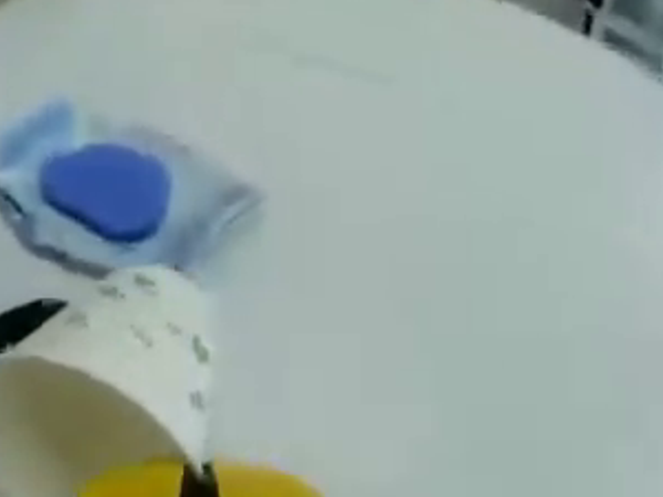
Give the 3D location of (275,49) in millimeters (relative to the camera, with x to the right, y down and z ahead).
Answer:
(-55, -229, 506)

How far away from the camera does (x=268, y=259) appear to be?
0.297 metres

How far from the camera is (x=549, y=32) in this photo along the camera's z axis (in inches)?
30.67

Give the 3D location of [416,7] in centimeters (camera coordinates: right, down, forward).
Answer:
(16.4, -38.9, 70.2)

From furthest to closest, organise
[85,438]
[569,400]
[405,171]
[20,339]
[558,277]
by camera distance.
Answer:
[405,171] → [558,277] → [569,400] → [20,339] → [85,438]

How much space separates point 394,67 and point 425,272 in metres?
0.304

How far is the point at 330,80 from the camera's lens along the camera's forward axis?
47.1 centimetres

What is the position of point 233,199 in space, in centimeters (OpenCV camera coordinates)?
(-6.3, -3.2, 30.0)

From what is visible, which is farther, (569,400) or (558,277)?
(558,277)

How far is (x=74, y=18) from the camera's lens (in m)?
0.541

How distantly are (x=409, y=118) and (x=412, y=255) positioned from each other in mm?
179

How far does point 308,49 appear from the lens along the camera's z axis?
519 mm

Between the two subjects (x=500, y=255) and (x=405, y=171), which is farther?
(x=405, y=171)

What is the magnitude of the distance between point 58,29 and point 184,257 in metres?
0.487

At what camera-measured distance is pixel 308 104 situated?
1.413 ft

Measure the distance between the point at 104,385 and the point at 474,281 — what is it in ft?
0.887

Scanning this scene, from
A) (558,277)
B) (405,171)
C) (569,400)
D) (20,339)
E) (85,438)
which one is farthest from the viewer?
(405,171)

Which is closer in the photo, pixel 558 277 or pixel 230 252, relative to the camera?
pixel 230 252

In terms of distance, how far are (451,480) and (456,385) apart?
0.184 ft

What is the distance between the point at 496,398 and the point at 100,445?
8.97 inches

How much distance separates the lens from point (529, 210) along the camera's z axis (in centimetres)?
37.9

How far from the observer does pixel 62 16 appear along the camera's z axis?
0.547 metres

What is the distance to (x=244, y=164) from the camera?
1.168 ft
